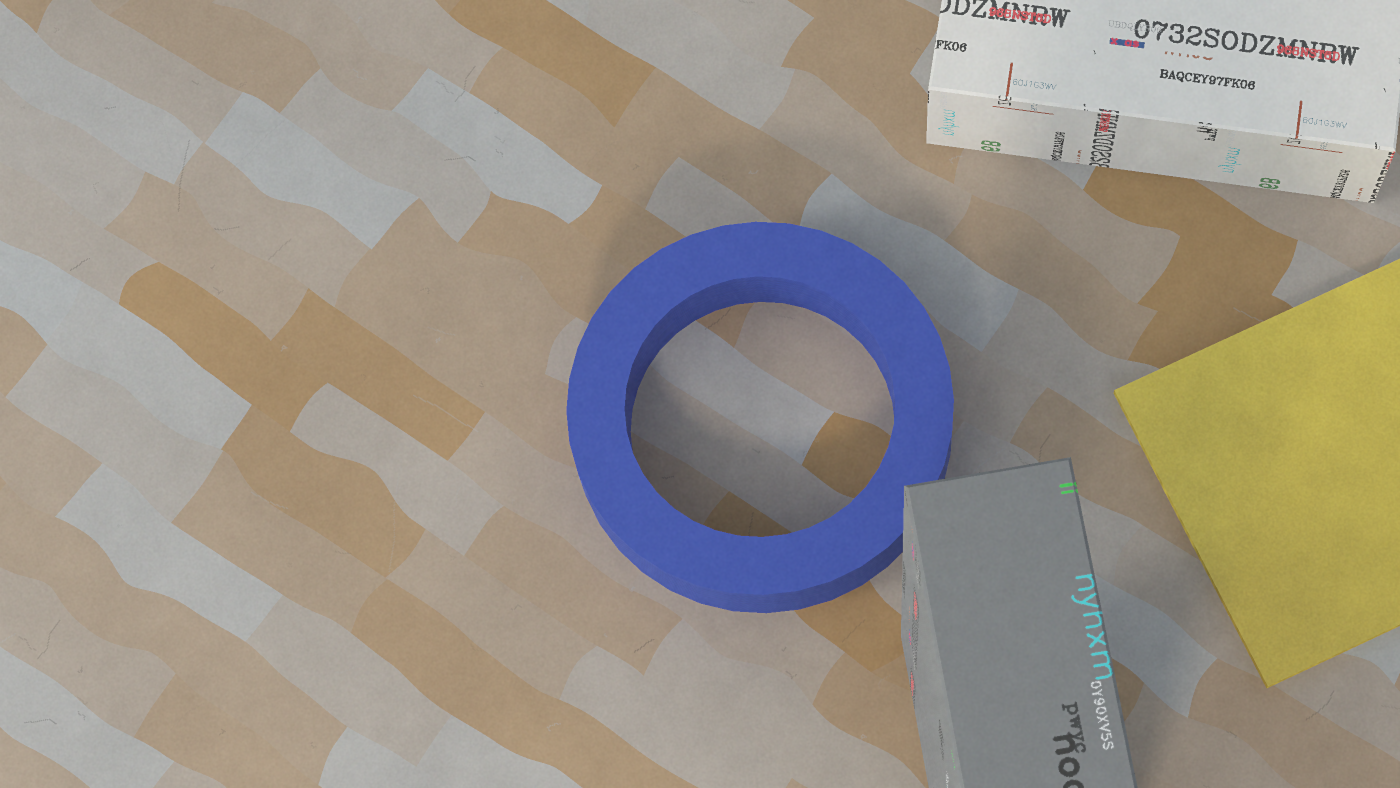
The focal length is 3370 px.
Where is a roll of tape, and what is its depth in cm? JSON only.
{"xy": [705, 289], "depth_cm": 95.6}
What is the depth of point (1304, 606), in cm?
94.1
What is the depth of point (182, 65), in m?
1.01
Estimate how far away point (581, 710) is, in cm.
94.7
